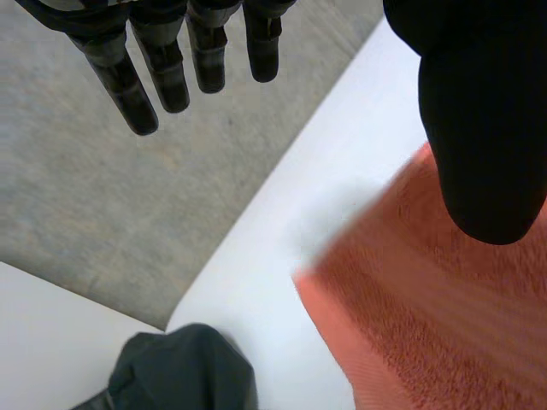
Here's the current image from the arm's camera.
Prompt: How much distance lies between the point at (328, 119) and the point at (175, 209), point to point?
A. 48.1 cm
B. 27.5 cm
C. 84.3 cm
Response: B

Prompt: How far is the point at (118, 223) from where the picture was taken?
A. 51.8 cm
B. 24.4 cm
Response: A

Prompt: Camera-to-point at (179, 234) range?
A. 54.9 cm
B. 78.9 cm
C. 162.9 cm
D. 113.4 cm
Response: A

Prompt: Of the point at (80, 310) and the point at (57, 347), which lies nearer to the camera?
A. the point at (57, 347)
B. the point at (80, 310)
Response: A

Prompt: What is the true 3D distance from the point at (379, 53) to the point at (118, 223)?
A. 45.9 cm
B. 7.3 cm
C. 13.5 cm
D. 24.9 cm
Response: A

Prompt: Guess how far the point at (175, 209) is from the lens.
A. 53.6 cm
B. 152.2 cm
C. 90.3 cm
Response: A

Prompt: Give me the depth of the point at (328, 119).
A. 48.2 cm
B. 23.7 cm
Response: A

